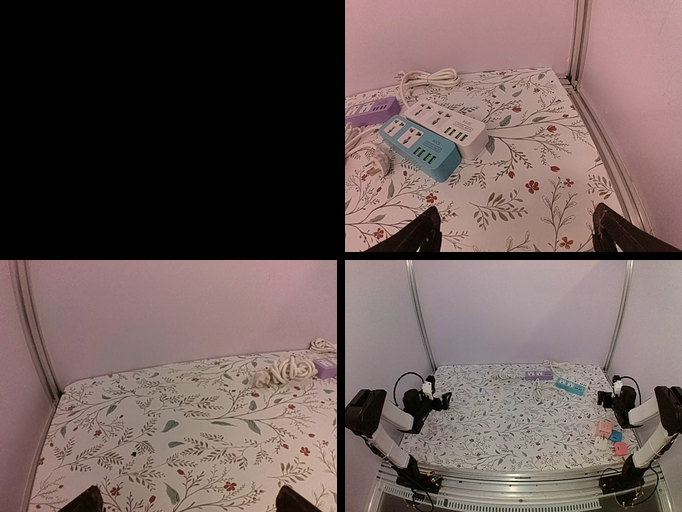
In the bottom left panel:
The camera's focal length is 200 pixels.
> What's the camera depth reading for the white plug at x=261, y=379? Roughly is fine.
The white plug at x=261, y=379 sits about 381 millimetres away.
> What is the lateral distance, with direction, from the gripper tips to the white plug at x=261, y=379? Roughly is fine.
About 142 millimetres to the right, I think.
